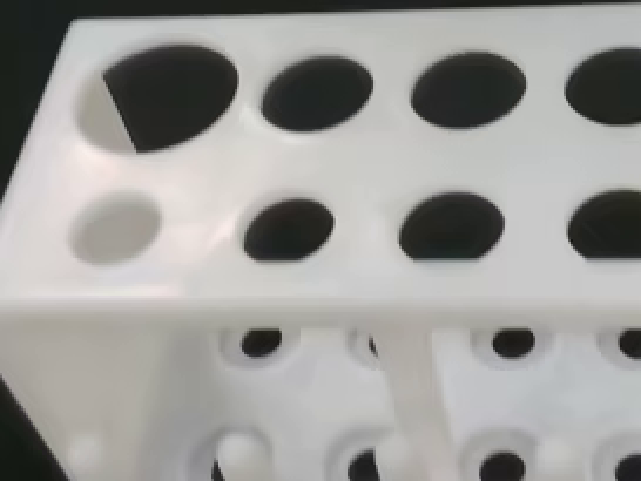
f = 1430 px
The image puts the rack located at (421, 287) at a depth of 0.232 m.
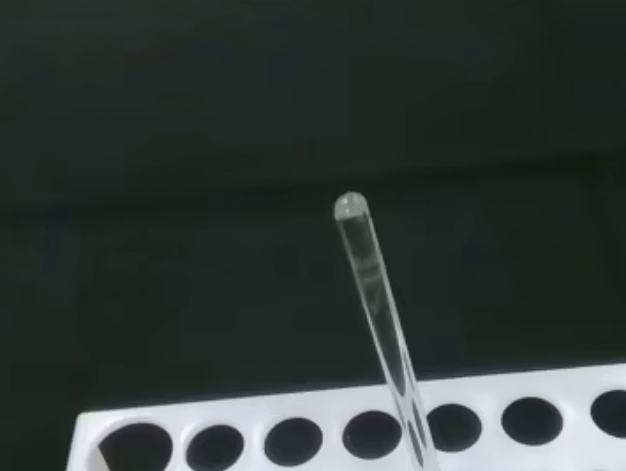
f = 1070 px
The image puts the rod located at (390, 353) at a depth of 0.283 m.
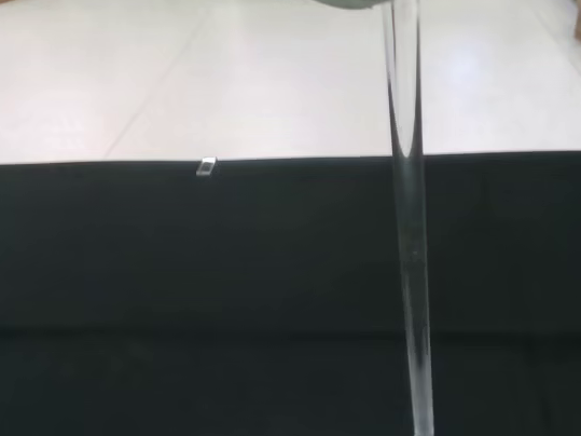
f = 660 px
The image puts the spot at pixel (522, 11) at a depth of 3.820 m.
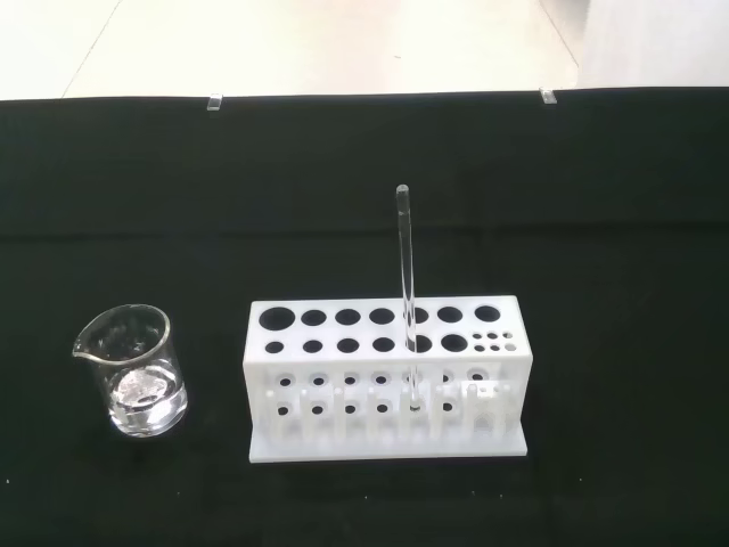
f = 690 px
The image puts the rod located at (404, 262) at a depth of 0.484 m.
